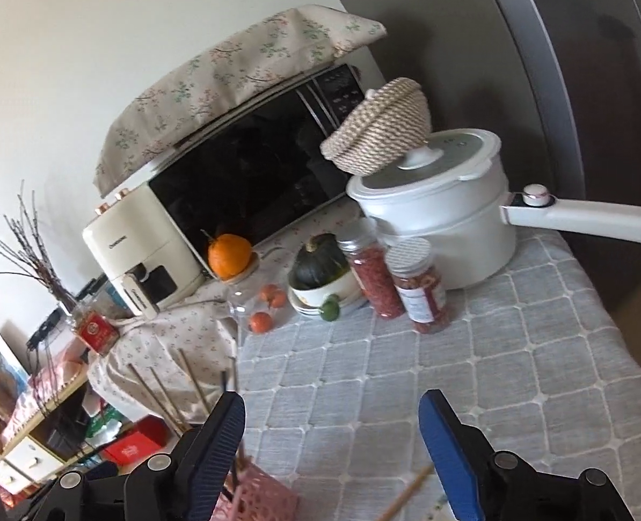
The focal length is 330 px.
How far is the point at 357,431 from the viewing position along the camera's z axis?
1.146 feet

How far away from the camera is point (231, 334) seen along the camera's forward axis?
2.305ft

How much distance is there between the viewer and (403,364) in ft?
1.313

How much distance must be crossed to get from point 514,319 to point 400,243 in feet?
0.582

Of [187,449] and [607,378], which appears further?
[607,378]

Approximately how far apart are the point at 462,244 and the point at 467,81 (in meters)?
0.365

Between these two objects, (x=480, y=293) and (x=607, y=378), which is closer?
(x=607, y=378)

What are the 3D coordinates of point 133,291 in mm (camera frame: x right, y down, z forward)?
(-404, 53, 634)

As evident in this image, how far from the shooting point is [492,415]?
281mm

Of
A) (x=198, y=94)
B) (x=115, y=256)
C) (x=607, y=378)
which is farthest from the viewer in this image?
(x=115, y=256)

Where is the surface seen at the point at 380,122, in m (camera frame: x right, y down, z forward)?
(0.074, -0.178, 0.391)

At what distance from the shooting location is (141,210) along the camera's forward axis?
0.661 metres

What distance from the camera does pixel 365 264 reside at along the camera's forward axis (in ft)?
1.443

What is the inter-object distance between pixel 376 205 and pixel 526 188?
7.90 inches

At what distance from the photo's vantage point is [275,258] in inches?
26.02

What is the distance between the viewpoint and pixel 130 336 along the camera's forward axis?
0.722 m

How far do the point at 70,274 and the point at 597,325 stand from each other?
4.320 feet

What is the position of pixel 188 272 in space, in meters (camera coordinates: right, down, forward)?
(-0.310, 0.020, 0.735)

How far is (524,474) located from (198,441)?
9.1 cm

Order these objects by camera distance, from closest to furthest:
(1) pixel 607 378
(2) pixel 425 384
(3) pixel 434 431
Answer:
(3) pixel 434 431 → (1) pixel 607 378 → (2) pixel 425 384

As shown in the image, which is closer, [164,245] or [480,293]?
[480,293]

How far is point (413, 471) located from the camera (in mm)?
275

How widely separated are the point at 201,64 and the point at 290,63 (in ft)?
0.518
